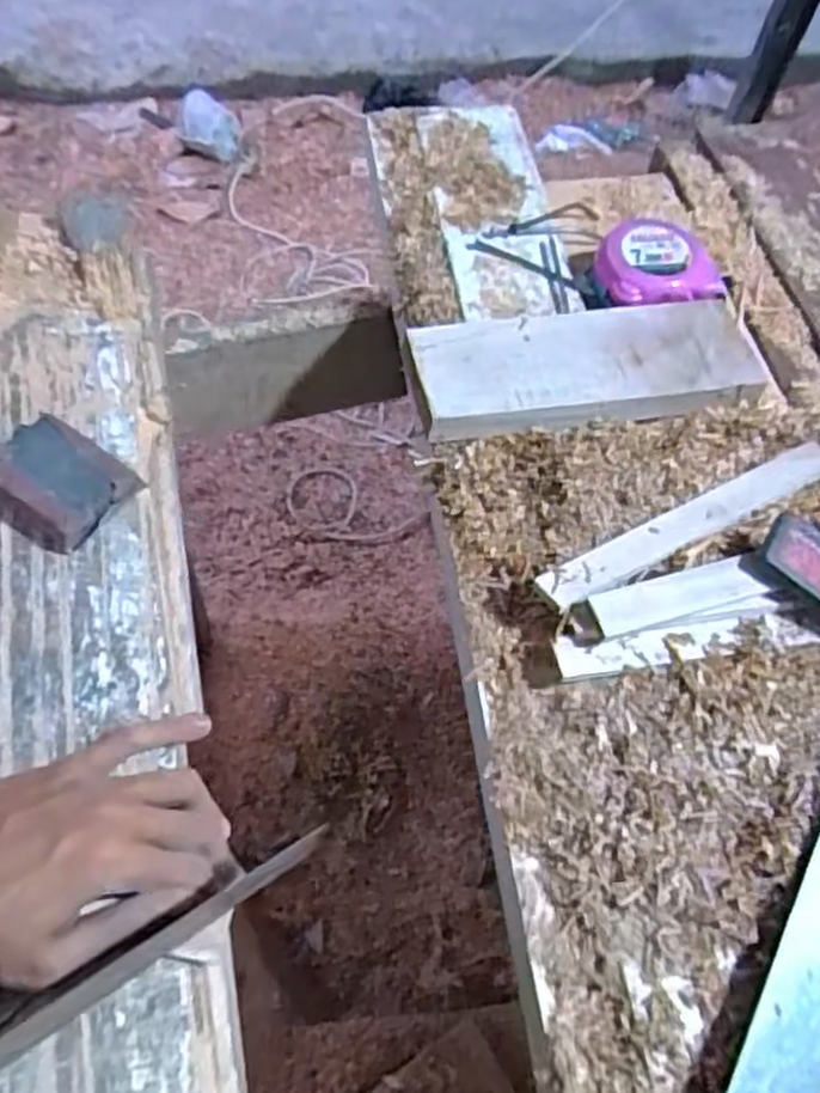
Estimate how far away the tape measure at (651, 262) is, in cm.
57.1
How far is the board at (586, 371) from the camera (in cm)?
51.2
